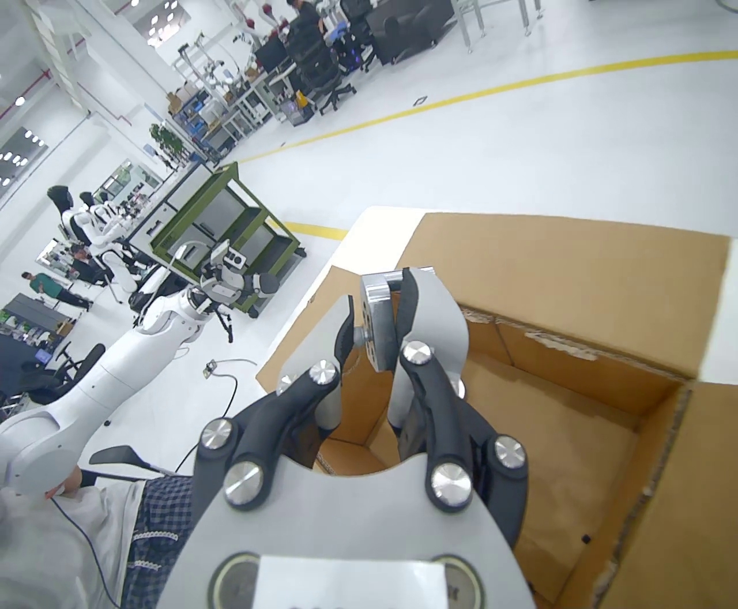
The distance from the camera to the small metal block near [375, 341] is 123 mm.
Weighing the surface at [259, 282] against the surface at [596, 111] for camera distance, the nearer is the surface at [259, 282].
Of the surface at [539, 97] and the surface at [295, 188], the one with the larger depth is the surface at [295, 188].
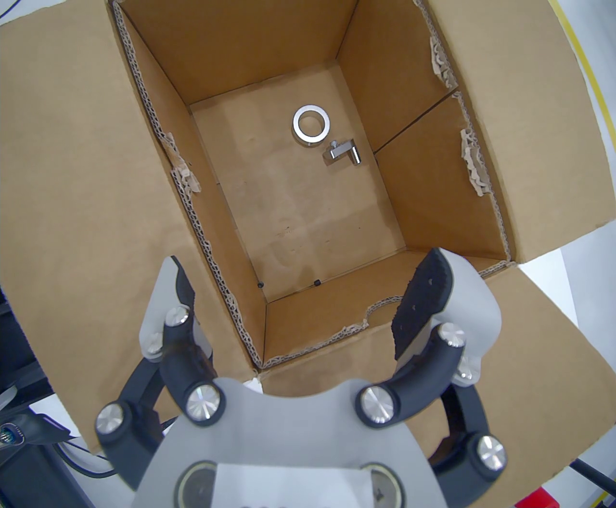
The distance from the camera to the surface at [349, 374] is 172 mm.
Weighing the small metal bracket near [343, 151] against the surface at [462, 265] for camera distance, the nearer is the surface at [462, 265].
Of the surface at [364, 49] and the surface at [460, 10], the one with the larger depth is the surface at [364, 49].
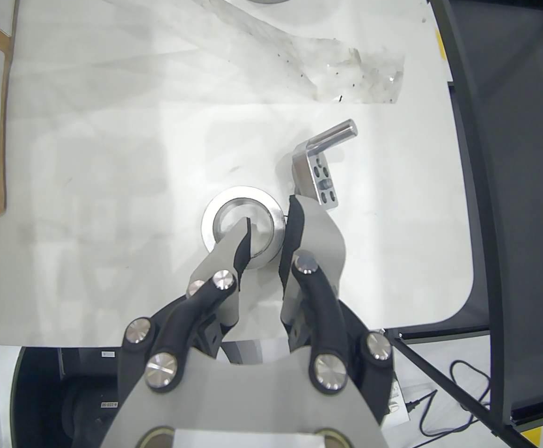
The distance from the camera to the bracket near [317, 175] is 129 mm.
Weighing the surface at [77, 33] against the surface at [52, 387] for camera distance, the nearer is the surface at [77, 33].
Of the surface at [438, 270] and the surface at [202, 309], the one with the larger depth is the surface at [438, 270].
